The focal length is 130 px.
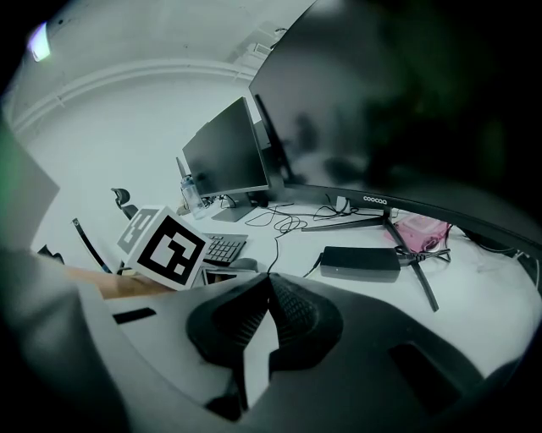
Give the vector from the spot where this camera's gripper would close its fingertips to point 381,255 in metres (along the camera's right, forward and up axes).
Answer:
(0.186, 0.056, -0.019)

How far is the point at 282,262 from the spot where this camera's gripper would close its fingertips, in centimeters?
17.2

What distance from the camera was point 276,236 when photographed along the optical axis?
1.194 feet

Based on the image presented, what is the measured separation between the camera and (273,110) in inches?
11.75

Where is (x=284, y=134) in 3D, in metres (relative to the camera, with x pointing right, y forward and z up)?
(0.038, 0.320, 0.214)

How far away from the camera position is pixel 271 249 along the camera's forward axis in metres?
0.317

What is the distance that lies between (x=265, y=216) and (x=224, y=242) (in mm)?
198

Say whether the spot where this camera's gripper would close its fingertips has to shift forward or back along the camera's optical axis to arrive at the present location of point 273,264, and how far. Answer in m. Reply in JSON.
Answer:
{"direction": "forward", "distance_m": 0.161}

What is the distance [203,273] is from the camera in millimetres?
122

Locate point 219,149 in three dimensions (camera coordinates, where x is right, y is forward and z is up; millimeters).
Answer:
(-204, 467, 252)

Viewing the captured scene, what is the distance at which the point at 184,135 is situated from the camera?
152.2cm

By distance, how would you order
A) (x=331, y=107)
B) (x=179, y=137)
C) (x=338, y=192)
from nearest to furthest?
(x=331, y=107) → (x=338, y=192) → (x=179, y=137)

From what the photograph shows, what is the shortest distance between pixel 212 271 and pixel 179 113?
2288 mm

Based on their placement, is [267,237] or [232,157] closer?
[267,237]

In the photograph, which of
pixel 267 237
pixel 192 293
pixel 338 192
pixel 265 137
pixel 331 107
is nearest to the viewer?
pixel 192 293

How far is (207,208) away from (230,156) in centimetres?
55.5

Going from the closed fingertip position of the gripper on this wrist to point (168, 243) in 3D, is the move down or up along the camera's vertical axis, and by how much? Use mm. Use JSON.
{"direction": "up", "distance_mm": 24}

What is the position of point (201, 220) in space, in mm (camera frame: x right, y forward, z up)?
(-388, 676, -49)

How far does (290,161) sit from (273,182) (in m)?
0.186

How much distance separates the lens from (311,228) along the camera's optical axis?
1.104 feet

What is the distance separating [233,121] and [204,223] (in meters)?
0.493

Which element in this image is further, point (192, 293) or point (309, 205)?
point (309, 205)

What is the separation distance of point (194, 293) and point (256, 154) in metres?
0.410

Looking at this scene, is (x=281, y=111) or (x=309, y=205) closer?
(x=281, y=111)

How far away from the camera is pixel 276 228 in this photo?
40.1cm

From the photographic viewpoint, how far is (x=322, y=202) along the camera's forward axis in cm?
44.2

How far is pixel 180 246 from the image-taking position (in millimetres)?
105
